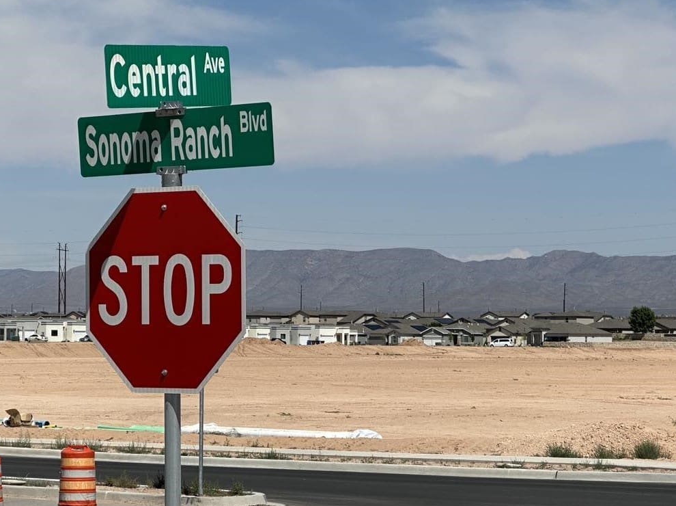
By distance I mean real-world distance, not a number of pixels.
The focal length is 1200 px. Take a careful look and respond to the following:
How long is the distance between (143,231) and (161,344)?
428 millimetres

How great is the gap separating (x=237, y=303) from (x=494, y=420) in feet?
112

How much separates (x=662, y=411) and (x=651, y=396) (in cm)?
883

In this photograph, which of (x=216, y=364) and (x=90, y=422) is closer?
(x=216, y=364)

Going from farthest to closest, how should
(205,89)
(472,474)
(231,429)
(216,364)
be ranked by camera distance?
(231,429)
(472,474)
(205,89)
(216,364)

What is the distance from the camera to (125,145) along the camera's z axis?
493cm

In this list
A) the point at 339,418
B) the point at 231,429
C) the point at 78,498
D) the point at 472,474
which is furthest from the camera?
the point at 339,418

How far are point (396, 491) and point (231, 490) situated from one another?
294 centimetres

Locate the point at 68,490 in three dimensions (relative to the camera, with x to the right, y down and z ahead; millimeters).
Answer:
(-3332, 2935, 14893)

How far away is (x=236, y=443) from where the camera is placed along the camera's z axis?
28.2 m

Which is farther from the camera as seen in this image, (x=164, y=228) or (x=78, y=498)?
(x=78, y=498)

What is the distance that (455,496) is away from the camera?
18.3 m

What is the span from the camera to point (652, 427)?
32773mm

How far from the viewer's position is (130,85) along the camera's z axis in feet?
16.5

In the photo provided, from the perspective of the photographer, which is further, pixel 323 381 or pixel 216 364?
pixel 323 381

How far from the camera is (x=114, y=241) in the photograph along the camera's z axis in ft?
14.9

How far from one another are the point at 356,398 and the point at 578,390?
39.2 feet

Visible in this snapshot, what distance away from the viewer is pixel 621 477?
21444 mm

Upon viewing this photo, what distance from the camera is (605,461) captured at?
2347 cm

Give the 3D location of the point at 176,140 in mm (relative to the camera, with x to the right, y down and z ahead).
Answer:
(-645, -449, 4812)

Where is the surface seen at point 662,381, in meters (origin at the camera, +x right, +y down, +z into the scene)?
(17.31, 6.82, 64.05)

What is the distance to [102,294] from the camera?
4.50m

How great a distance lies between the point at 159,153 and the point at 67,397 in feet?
158
